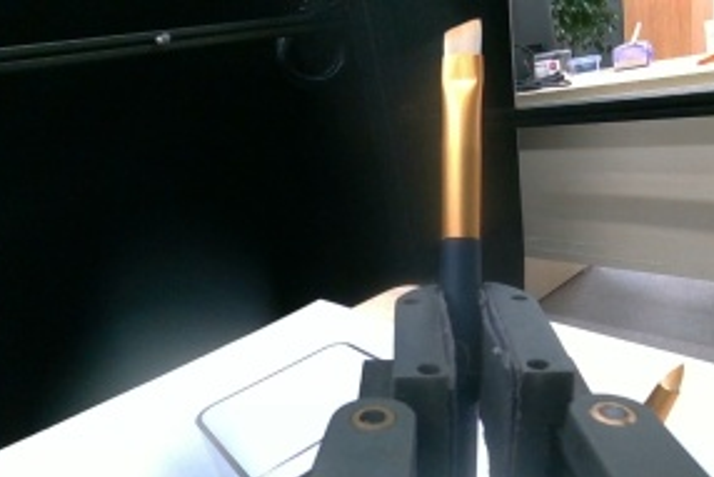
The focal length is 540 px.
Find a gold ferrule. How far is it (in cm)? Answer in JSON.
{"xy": [463, 66], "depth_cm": 8.9}
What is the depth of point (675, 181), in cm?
125.5
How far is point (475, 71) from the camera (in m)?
0.090
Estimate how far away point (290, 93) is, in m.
1.261
